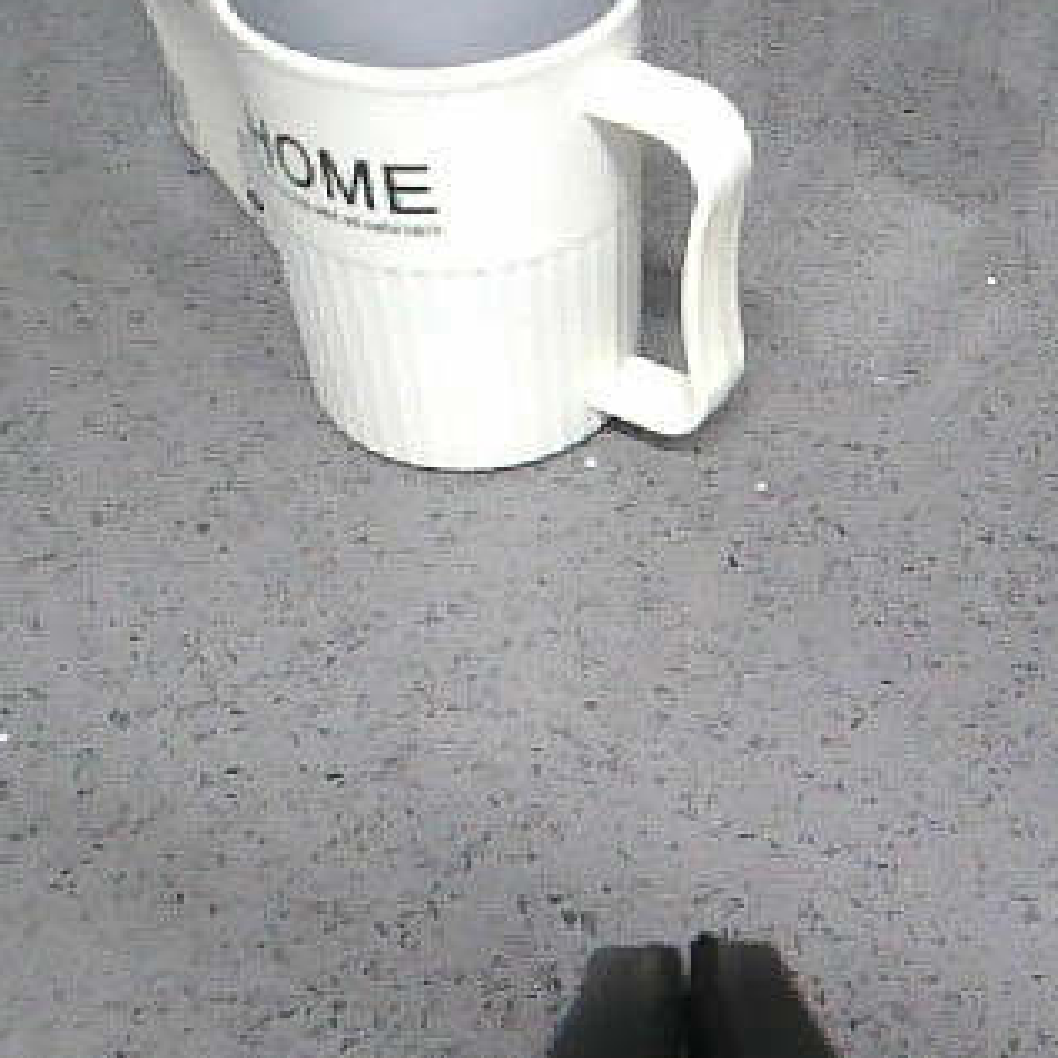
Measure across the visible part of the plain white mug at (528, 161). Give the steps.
Real size ≈ 9.9 cm
Endpoints: (265, 221), (740, 113)
Size in pixels = sqrt((740 - 265)^2 + (221 - 113)^2) = 487 px
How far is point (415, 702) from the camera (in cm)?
32.4
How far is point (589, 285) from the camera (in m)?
0.339
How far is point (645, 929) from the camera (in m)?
0.292
